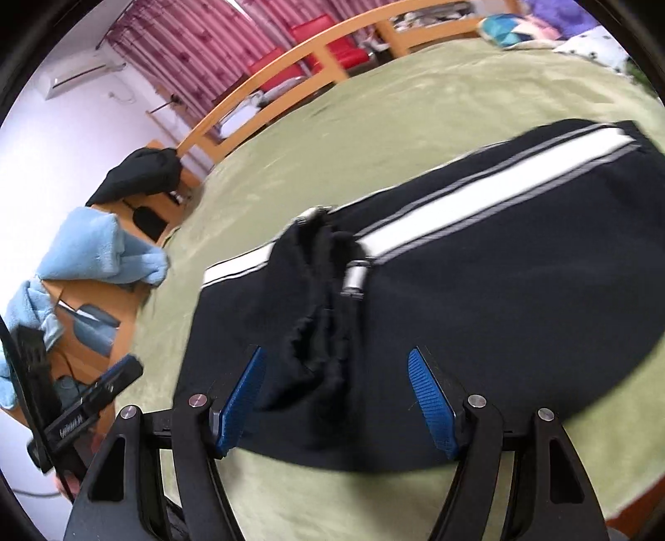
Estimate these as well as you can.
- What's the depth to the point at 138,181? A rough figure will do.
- 67 cm
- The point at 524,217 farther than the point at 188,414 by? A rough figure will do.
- 11 cm
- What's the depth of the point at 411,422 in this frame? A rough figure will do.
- 15 cm
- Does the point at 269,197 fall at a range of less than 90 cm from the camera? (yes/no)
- yes
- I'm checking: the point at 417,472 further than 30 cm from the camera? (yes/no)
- no
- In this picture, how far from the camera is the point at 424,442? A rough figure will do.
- 14 cm
